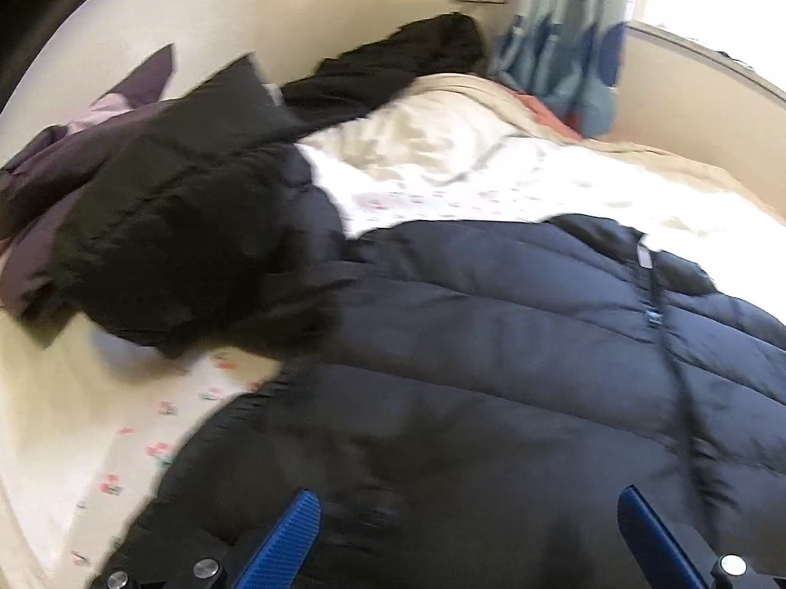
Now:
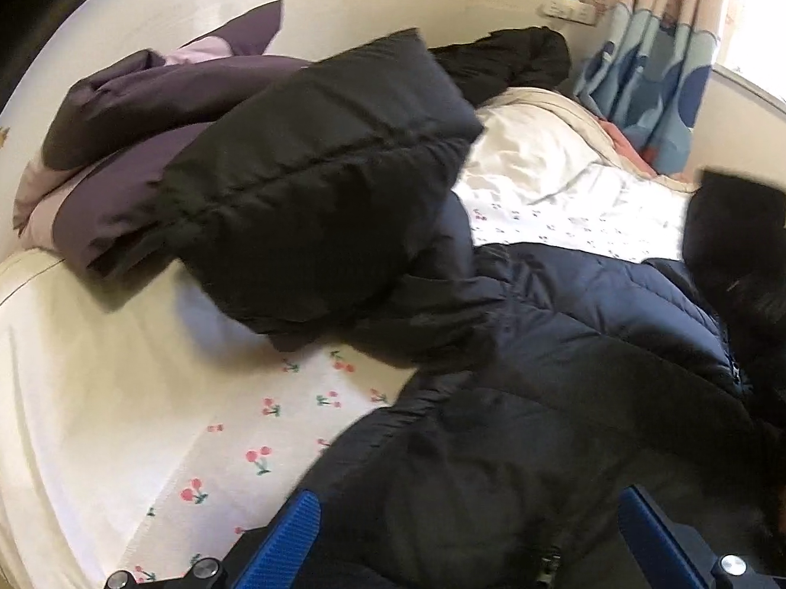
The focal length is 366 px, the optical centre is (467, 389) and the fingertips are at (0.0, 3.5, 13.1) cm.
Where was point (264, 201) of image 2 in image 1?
[114, 243]
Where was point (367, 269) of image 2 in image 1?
[216, 276]
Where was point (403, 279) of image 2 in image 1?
[263, 278]
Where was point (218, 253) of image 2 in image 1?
[95, 290]
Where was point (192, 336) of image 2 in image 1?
[105, 358]
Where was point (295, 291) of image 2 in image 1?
[159, 306]
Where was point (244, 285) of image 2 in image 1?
[117, 310]
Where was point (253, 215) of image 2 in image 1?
[108, 255]
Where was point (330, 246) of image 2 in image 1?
[176, 264]
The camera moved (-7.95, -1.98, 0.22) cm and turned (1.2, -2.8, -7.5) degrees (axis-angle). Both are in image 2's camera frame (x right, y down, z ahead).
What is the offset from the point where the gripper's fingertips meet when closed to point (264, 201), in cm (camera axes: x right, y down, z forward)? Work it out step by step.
Same point in image 1: (114, 243)
Lens distortion: too large to triangulate
Depth by eye: about 11.8 cm
Right of the camera: about -8.3 cm
Down from the camera: about -7.7 cm
Offset = (right, down, depth) - fingertips = (-8.3, -7.7, 11.8) - (0.0, 3.5, 13.1) = (-8.3, -11.2, -1.3) cm
If I closed now, would that point be between the fingertips? no
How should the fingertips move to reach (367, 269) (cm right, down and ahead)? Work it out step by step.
Same point in image 1: (216, 276)
Lens distortion: too large to triangulate
Depth by eye: about 18.1 cm
Right of the camera: about -5.2 cm
Down from the camera: about -6.3 cm
Offset = (right, down, depth) - fingertips = (-5.2, -6.3, 18.1) - (0.0, 3.5, 13.1) = (-5.2, -9.8, 5.0) cm
If I closed now, would that point be between the fingertips? no
